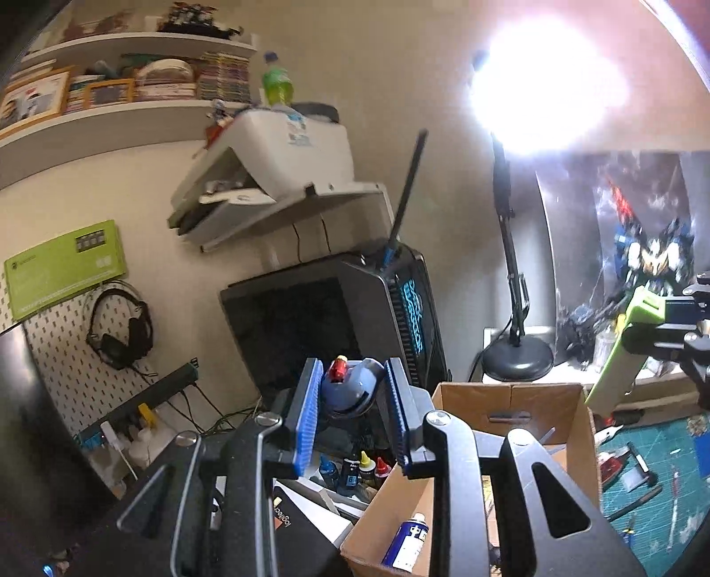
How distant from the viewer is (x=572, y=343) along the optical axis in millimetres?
368

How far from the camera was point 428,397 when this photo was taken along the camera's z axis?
3.72 inches

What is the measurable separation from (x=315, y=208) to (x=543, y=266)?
0.507m

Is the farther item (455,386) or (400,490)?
(455,386)

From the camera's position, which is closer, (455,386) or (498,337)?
(455,386)

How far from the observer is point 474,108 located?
0.438 meters

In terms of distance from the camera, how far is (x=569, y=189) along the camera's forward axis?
35.4cm

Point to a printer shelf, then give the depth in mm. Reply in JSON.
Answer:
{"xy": [275, 178], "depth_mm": 399}

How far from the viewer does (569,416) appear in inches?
13.12

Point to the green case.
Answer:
(619, 360)

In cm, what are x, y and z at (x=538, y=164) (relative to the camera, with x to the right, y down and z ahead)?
(31.5, -22.8, 34.8)

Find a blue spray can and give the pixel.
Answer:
(408, 539)

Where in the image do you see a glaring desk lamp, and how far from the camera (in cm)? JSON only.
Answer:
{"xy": [517, 362], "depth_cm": 42.3}

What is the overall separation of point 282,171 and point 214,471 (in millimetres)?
422

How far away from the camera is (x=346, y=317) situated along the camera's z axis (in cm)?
45.2

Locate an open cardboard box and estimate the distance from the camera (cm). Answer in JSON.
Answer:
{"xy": [510, 397], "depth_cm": 39.0}

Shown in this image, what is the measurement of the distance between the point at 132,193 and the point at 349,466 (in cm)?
91.2

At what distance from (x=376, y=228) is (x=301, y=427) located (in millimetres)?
564

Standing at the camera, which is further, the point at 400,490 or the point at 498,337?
the point at 498,337

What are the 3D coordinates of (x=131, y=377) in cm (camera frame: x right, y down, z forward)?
(-60.2, 21.4, 53.6)

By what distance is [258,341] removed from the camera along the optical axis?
0.643 metres

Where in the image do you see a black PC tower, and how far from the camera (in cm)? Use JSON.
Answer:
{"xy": [400, 311], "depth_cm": 42.8}

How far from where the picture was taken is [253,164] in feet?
1.264
